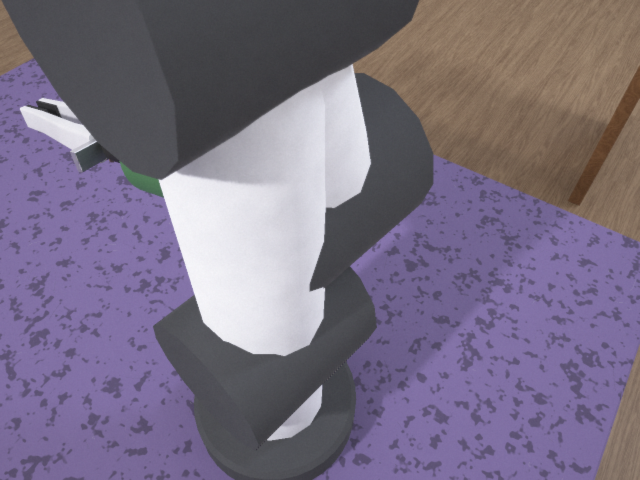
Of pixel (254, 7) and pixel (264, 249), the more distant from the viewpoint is pixel (264, 249).
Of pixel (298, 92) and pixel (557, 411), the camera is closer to pixel (298, 92).
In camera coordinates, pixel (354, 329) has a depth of 34 centimetres.
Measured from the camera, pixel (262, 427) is 31 centimetres away.
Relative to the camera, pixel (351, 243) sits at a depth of 29 centimetres.
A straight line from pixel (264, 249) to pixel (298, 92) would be 8 centimetres long.
